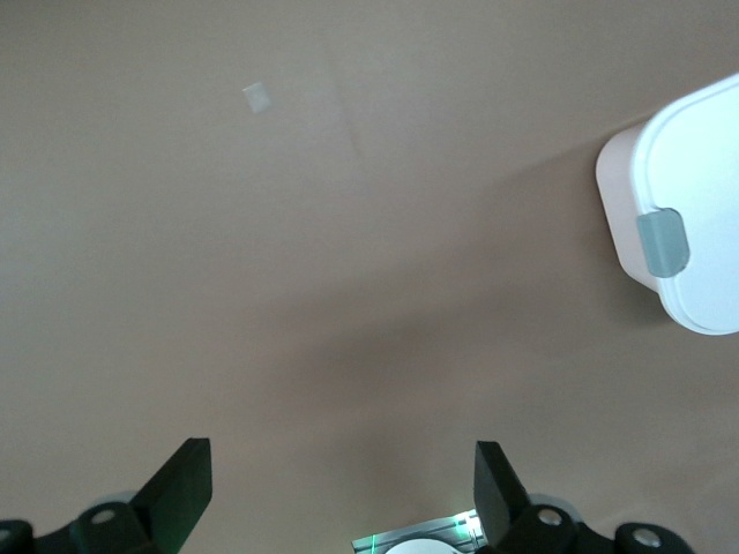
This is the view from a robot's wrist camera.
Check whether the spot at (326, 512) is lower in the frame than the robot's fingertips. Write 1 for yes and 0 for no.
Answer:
1
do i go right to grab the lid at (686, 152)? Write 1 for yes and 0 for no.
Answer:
1
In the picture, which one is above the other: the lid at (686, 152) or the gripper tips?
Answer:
the lid at (686, 152)
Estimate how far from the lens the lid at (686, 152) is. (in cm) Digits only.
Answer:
40.0
